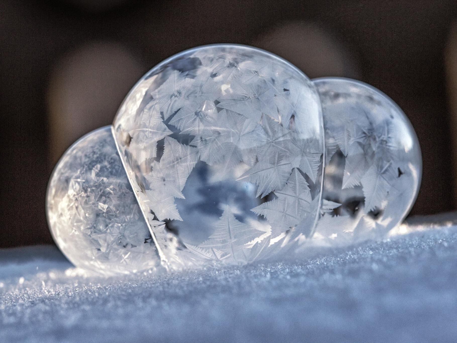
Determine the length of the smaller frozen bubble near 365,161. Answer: around 43 mm
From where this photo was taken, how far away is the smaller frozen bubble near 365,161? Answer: 170 mm or so.
